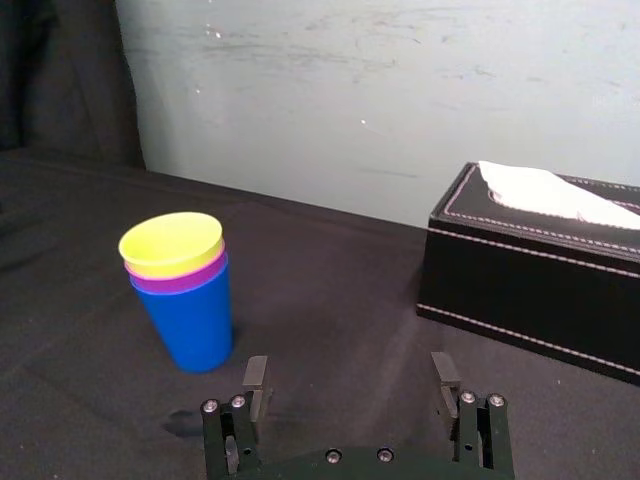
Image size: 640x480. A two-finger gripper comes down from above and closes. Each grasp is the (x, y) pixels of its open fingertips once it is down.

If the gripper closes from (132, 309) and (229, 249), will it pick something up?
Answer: Yes

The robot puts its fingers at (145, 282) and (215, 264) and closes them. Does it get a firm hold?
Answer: No

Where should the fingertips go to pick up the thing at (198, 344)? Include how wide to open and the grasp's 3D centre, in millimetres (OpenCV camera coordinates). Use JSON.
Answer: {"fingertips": [[113, 290], [242, 257]], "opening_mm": 83, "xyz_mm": [-94, 18, 259]}

